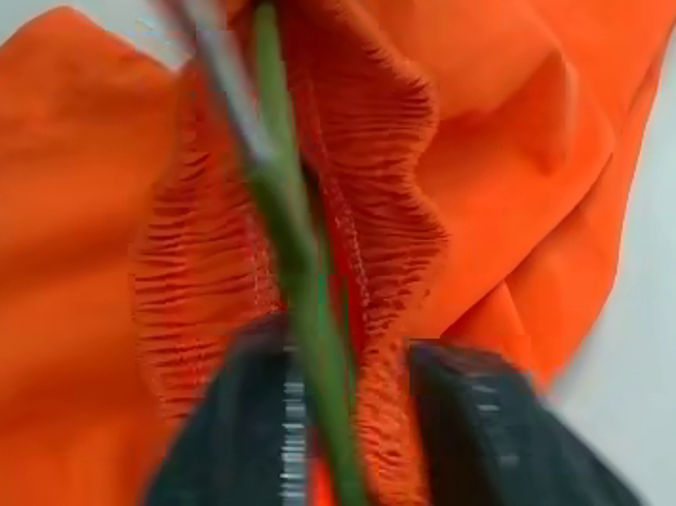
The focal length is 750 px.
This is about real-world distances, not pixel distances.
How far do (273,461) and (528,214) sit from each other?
171 mm

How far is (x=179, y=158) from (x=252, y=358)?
2.39 inches

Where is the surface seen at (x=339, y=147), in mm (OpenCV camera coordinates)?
(0, -17, 125)

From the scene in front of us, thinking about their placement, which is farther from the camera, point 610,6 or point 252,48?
point 610,6

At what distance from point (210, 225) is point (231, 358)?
0.163ft

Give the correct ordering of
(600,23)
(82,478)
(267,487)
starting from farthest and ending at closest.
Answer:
1. (600,23)
2. (82,478)
3. (267,487)

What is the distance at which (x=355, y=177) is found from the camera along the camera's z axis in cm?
12.4

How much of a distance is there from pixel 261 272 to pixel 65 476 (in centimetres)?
10.4

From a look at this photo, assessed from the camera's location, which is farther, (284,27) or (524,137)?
(524,137)

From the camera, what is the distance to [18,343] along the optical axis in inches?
7.56

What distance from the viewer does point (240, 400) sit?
72mm

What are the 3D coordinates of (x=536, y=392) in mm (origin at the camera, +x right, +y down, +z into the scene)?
(20, 14, 77)

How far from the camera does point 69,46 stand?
0.229 m

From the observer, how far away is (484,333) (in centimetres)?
20.7

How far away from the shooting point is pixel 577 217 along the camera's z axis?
23.9 centimetres

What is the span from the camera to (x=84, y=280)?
205 mm

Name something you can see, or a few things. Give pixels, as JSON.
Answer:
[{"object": "wire hanger", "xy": [278, 210]}]

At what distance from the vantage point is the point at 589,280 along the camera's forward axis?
0.237m
